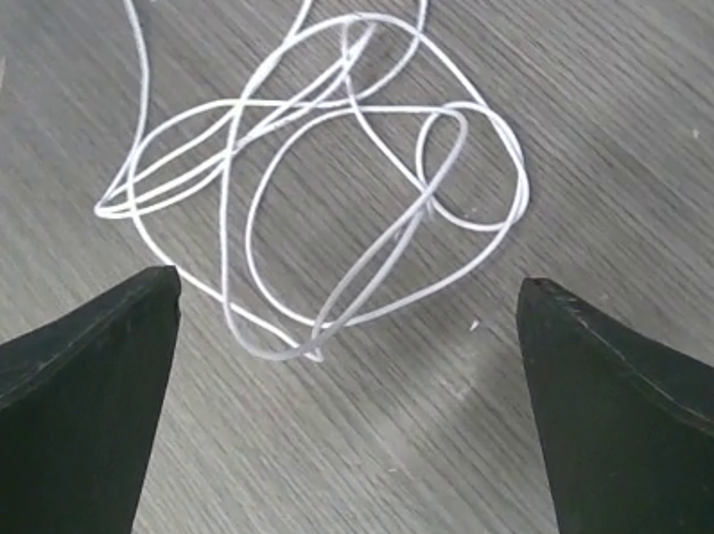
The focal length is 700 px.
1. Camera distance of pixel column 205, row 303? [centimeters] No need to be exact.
The depth is 23 cm.
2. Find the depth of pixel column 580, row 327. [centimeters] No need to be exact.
About 11 cm from the camera.
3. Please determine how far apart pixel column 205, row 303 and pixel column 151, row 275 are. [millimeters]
approx 91 mm
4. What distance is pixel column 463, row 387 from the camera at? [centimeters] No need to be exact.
Looks like 20 cm.
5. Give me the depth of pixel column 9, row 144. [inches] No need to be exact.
Maybe 10 in.
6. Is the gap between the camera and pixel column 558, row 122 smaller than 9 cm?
no
